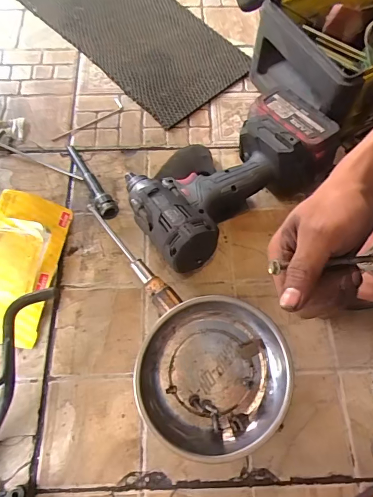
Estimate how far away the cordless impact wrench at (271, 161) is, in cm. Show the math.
Opposite edges: (145, 235), (321, 112)
Actual size parallel to the image plane ~ 26.1 cm
Size in pixels = sqrt((321 - 145)**2 + (235 - 112)**2) = 215 px
Focal length ~ 390 px
Depth = focal length * actual size / size in pixels = 390 * 26.1 / 215 = 47.3 cm
